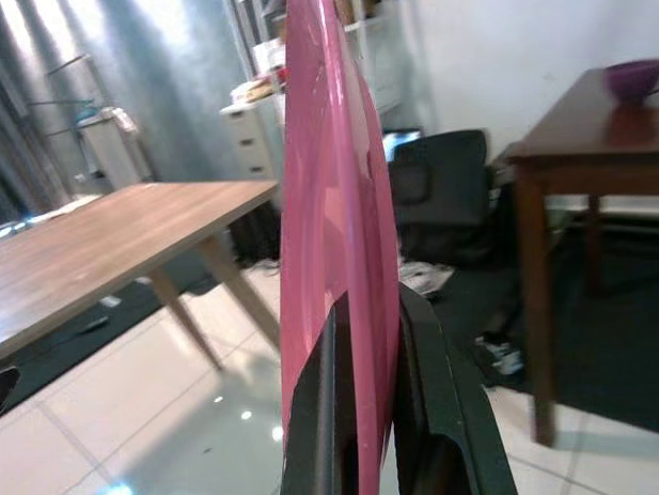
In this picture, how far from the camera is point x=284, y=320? Roughly 19.8 centimetres
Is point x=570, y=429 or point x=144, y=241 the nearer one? Point x=144, y=241
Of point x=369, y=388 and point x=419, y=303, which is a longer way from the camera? Point x=419, y=303
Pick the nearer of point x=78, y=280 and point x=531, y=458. Point x=78, y=280
